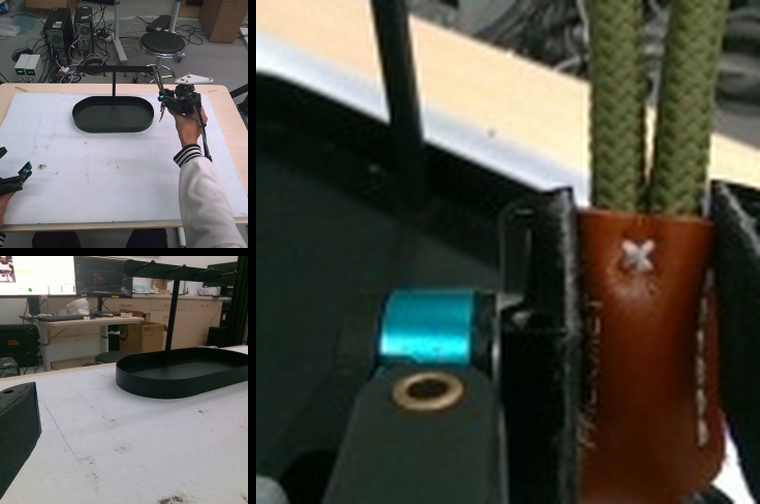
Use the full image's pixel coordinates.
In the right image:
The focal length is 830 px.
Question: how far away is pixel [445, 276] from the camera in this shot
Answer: I'd say 327 millimeters.

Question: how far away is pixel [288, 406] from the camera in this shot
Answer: I'd say 286 millimeters.

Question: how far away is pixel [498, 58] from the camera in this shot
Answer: I'd say 454 millimeters.

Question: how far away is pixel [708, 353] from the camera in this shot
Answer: I'd say 93 millimeters.

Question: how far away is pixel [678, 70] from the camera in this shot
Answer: I'd say 88 millimeters.

